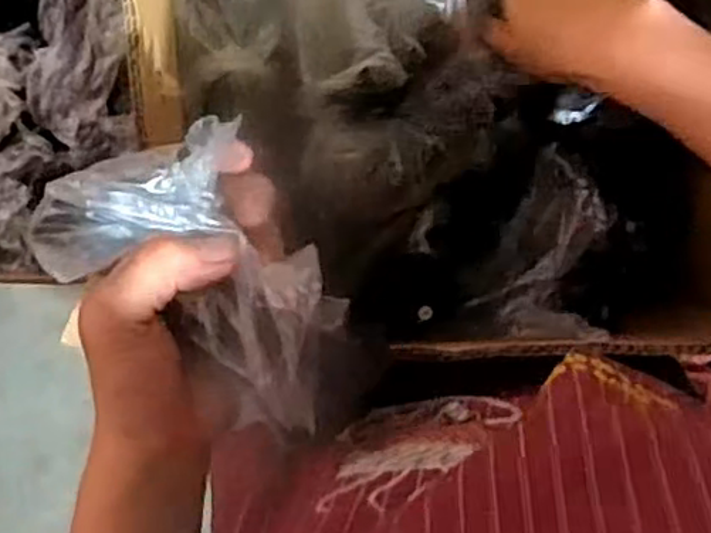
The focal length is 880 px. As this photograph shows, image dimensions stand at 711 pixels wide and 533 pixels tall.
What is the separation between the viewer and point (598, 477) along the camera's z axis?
0.292m

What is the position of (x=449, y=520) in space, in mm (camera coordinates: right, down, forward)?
(31, 84, 291)

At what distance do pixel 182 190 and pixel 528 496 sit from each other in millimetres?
174

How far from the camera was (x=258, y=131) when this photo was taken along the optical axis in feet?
1.873

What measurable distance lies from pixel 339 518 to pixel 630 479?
0.110 metres

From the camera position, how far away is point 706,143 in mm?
446

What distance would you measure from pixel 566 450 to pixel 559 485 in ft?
0.045

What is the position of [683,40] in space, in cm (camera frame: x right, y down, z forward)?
(17.1, -11.8, 45.4)

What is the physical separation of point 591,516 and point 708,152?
0.784ft

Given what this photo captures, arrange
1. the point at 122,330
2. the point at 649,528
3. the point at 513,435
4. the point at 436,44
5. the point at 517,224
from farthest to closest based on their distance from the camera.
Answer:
the point at 517,224 > the point at 436,44 > the point at 122,330 > the point at 513,435 > the point at 649,528

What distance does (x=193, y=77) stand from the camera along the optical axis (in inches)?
21.63

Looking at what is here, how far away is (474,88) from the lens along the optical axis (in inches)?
22.43

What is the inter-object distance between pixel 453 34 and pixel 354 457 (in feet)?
0.887

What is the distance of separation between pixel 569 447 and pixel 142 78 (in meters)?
0.258

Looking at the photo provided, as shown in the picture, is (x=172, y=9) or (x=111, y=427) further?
(x=172, y=9)

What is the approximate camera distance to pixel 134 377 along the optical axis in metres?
0.358

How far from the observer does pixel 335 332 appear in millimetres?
387

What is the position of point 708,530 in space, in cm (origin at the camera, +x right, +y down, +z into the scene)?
(10.7, 8.1, 26.5)

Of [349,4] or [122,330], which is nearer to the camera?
[122,330]

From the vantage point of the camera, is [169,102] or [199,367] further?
[169,102]

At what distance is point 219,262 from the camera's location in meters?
0.351

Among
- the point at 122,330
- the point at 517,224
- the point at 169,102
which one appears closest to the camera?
the point at 122,330

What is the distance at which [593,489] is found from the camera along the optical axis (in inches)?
11.39
